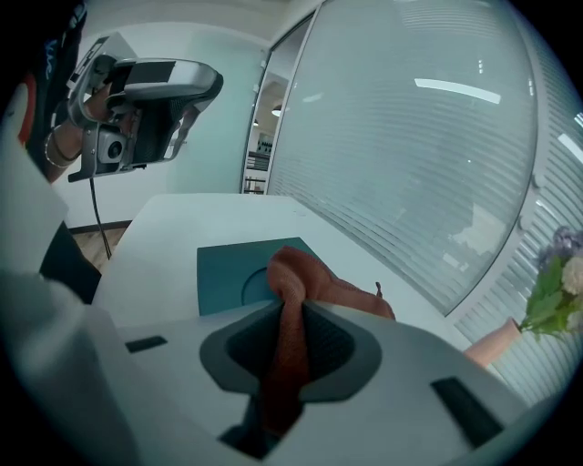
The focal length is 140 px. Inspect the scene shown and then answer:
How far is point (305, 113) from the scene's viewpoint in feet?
1.894

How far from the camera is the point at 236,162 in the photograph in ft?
4.925

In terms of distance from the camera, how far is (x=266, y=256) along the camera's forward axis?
169 millimetres

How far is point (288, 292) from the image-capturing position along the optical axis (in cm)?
10.7

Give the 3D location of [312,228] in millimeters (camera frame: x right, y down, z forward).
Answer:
(62, -9, 438)

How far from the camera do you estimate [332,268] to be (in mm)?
294

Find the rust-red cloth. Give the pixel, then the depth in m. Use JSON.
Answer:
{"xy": [322, 278], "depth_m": 0.118}

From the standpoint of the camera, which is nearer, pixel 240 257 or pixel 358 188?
pixel 240 257

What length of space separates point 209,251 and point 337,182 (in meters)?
0.482

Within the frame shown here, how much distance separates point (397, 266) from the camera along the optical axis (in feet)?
1.093

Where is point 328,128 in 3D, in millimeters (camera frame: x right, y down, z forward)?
(145, -429, 484)

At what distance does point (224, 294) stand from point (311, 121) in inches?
29.53

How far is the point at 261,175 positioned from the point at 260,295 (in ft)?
7.490

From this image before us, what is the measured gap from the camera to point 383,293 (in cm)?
25.1

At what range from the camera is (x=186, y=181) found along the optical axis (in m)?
1.287

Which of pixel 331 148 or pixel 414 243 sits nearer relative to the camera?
pixel 414 243

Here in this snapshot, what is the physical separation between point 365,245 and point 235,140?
5.666 feet

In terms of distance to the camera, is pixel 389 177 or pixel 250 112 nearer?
pixel 389 177
